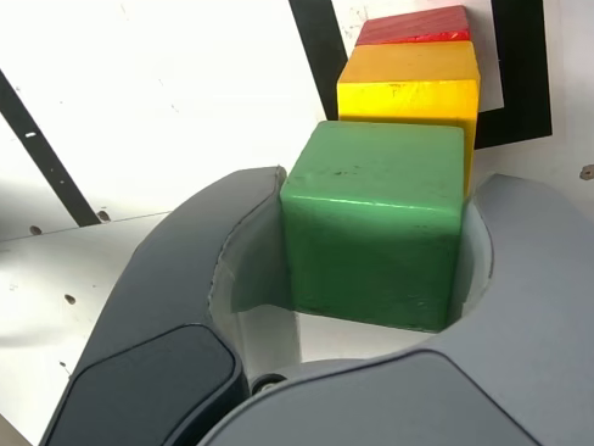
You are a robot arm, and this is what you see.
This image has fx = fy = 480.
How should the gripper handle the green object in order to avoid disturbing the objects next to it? Grasp it evenly on its opposite sides and lift it straight up slowly.
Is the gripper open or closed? Open, around a block
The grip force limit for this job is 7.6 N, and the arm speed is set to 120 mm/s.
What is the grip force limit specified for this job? 7.6 N
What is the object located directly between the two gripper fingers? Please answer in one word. Cube
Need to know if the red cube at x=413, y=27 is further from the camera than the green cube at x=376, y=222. Yes.
